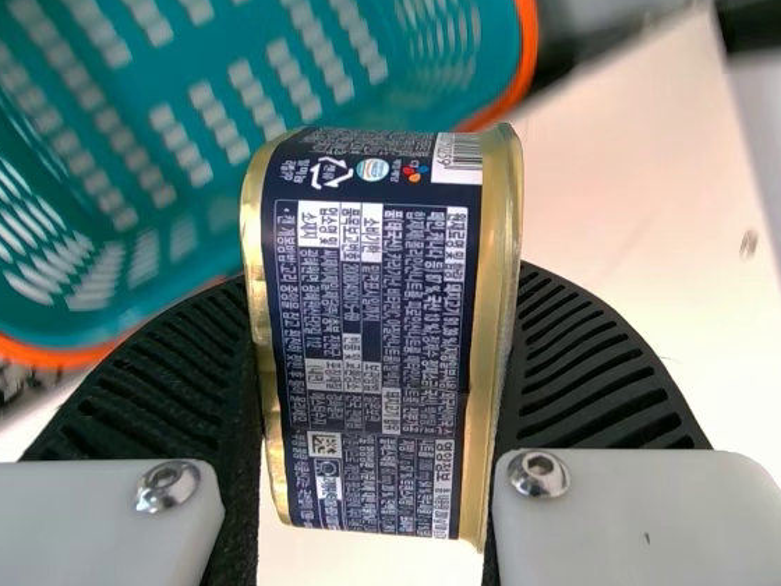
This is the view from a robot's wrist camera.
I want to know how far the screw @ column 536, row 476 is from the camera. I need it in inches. I'd say 2.6 inches.
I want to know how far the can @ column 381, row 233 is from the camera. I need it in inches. I'd say 3.7 inches.
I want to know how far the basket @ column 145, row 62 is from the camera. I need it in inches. I'd say 17.4 inches.
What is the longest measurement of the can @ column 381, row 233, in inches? It's 3.3 inches long.
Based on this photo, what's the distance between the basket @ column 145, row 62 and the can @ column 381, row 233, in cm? Around 44.4 centimetres, point to point.
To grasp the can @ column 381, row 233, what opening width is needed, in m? Approximately 0.048 metres.
